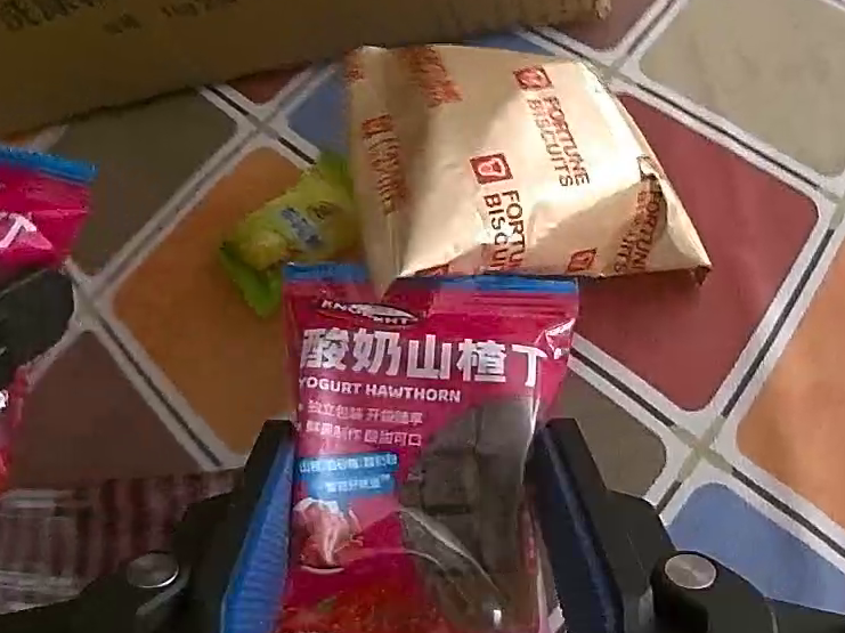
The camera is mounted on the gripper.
Query: To get the beige biscuit bag at (x=501, y=175) over to the small yellow-green candy at (x=293, y=233), would it have to go right or left in the image?
Result: left
Query: From what you can see, is the beige biscuit bag at (x=501, y=175) too wide to fit between fingers opened to 0.03 m?
Result: yes
